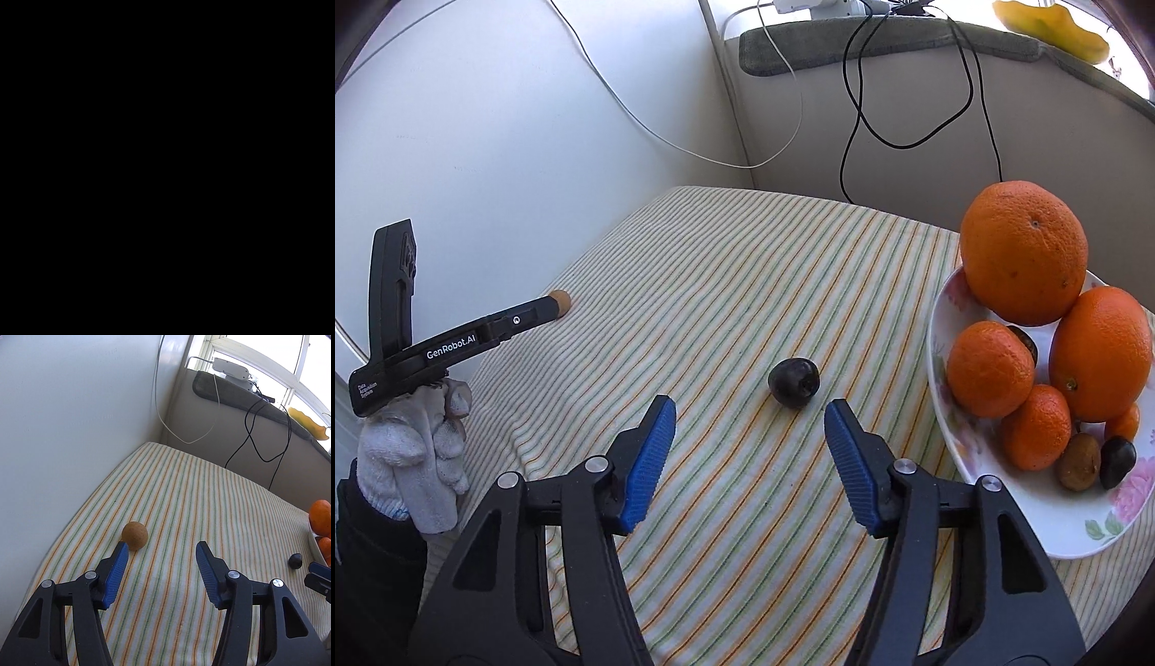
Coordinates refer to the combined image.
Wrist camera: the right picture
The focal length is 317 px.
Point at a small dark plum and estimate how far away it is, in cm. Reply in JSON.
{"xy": [793, 382], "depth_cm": 14.1}
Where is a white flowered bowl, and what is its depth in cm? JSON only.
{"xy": [947, 409], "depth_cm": 9.9}
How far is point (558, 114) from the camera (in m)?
0.24
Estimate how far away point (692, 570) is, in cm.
10.4
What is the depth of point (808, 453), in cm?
13.4
